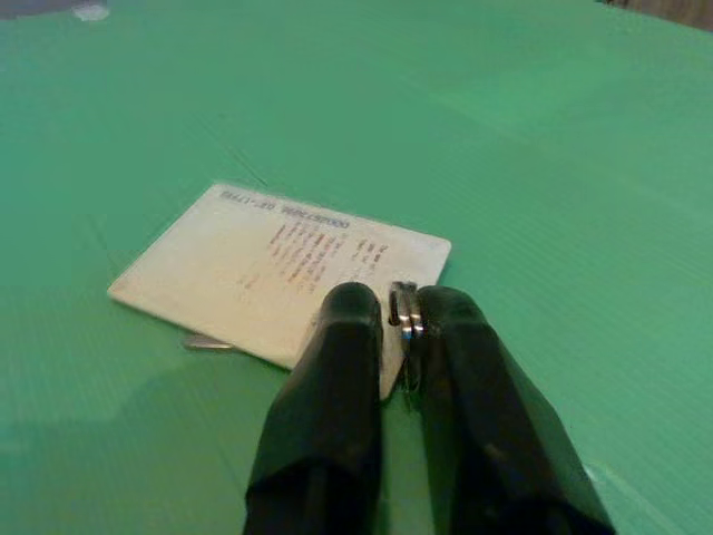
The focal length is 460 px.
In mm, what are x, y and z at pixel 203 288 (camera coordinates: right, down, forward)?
(-47, 6, 135)

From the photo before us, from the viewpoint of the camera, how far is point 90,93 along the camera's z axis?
0.236m

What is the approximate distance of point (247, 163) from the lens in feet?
0.611

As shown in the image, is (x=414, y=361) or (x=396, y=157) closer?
(x=414, y=361)

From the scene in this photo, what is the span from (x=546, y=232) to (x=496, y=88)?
0.333 feet

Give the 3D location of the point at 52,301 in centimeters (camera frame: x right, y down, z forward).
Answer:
(-9.6, 1.0, 13.9)

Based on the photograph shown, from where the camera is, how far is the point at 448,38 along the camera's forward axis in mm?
260

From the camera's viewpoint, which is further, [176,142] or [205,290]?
[176,142]

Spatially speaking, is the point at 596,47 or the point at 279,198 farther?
the point at 596,47

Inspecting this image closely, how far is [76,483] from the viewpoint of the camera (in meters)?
0.104

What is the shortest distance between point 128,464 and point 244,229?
0.077 m

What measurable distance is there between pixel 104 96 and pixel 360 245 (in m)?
0.181

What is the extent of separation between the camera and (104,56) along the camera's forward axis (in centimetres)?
26.6

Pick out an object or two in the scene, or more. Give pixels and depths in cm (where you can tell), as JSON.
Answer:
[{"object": "white tag card", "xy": [277, 271], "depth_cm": 13.8}, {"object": "metal split ring", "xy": [404, 312]}]

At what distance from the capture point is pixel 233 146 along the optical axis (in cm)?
19.5

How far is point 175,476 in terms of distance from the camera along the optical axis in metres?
0.104

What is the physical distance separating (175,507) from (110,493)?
0.054 ft

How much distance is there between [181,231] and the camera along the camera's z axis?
15.3cm
